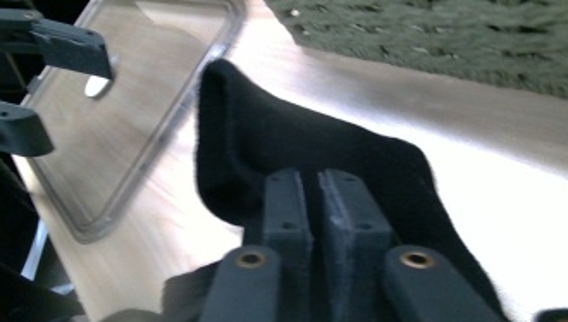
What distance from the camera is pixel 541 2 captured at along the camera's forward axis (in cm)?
10.0

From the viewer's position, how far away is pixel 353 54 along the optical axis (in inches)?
7.18

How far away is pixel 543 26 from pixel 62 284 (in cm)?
153.8

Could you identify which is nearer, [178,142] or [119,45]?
[178,142]

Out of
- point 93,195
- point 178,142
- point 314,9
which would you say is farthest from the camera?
point 93,195

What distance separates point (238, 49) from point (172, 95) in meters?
0.06

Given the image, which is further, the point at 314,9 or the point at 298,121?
the point at 314,9

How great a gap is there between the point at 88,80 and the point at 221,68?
30.2cm

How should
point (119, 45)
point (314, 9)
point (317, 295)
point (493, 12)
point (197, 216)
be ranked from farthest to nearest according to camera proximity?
1. point (119, 45)
2. point (197, 216)
3. point (314, 9)
4. point (493, 12)
5. point (317, 295)

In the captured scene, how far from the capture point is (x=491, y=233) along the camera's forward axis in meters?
0.12

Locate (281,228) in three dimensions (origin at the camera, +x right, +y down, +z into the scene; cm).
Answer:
(-0.1, 1.4, 7.8)

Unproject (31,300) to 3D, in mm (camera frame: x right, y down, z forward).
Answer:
(-306, 169, 439)

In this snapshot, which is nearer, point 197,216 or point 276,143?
point 276,143

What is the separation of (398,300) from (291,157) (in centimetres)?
6.9

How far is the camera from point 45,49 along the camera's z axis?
19.4 centimetres

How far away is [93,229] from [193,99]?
0.357 feet

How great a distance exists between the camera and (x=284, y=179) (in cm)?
10.6

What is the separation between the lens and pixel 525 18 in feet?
0.35

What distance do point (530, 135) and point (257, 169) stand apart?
3.63 inches

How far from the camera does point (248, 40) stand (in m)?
0.24

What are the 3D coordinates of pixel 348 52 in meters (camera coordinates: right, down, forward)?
(0.031, -0.052, 0.184)

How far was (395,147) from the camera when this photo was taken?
0.459ft

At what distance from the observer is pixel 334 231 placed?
0.270ft
